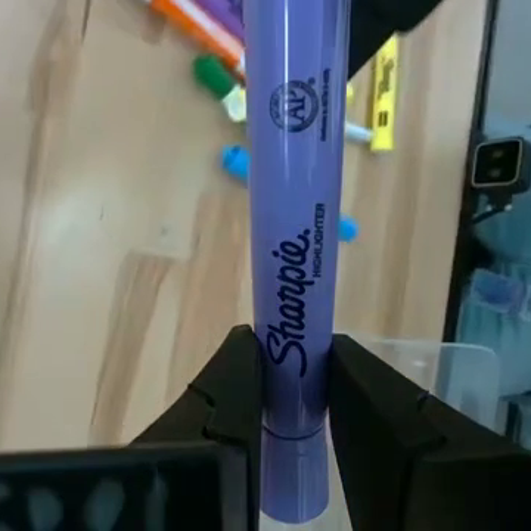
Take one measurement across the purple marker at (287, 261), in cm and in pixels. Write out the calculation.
Physical size ≈ 1.5 cm
Opposite edges: (252, 261), (335, 261)
Apparent size = 335 - 252 = 83 px
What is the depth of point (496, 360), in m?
0.362
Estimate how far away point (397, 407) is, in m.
0.071
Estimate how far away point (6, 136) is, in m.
0.253
